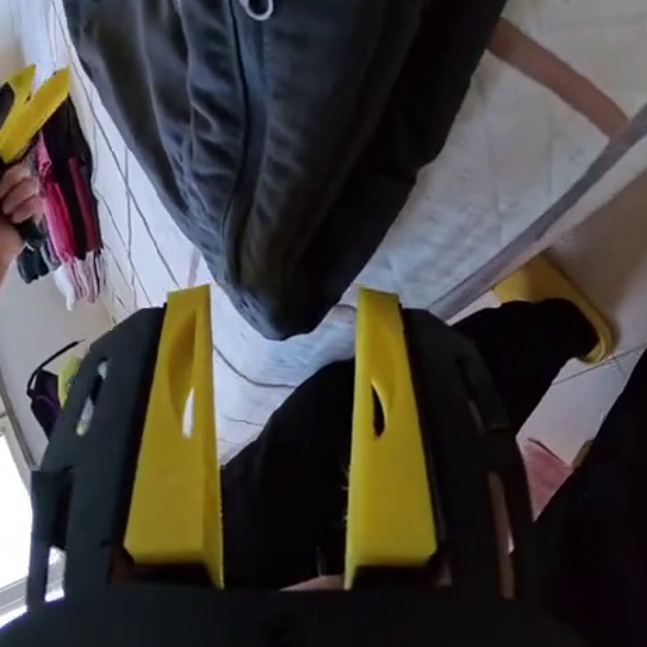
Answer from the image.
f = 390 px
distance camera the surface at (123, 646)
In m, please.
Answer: 0.04 metres
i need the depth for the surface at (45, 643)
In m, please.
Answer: 0.03 metres
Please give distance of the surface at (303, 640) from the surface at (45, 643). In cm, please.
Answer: 4 centimetres
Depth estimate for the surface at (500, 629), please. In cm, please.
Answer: 4 centimetres
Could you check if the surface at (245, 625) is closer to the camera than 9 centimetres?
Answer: yes
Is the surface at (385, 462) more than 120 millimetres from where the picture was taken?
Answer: no
